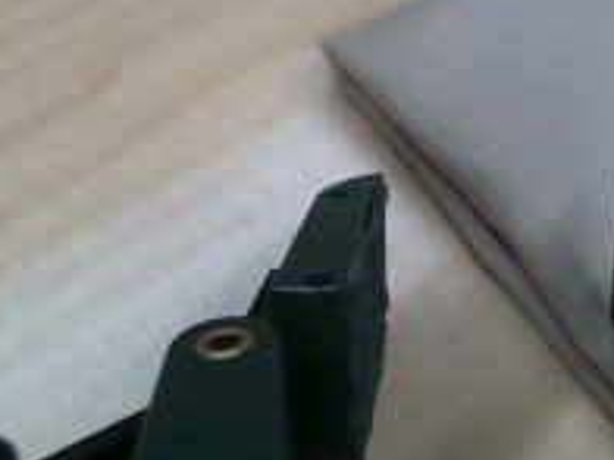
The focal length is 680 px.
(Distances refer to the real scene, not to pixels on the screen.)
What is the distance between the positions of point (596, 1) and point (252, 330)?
11.8 centimetres

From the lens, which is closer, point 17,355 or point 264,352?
point 264,352

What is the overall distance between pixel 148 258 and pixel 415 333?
4.8 cm

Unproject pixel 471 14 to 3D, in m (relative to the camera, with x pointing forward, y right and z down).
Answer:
(0.143, 0.036, -0.048)

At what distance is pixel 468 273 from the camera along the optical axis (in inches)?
4.72

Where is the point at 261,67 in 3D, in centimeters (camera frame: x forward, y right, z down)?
(14.2, -0.9, -3.4)

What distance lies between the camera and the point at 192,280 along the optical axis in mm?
123

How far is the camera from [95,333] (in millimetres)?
120

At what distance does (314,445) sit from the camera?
7.7cm

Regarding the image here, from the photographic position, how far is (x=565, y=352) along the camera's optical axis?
0.112 meters

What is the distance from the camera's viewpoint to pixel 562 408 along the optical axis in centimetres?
10.8

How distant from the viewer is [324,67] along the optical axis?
14.1 cm

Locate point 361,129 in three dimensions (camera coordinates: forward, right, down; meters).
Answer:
(0.134, 0.011, -0.020)

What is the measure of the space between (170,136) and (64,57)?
0.029m

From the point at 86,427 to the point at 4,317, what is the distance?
0.024 metres

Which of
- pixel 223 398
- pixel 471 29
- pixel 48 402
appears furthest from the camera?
pixel 471 29

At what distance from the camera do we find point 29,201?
0.431ft

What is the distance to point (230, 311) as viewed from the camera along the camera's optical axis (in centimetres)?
12.0

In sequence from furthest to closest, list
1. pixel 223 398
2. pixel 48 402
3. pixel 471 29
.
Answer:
1. pixel 471 29
2. pixel 48 402
3. pixel 223 398

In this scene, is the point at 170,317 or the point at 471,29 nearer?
the point at 170,317

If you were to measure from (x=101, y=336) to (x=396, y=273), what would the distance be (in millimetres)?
50
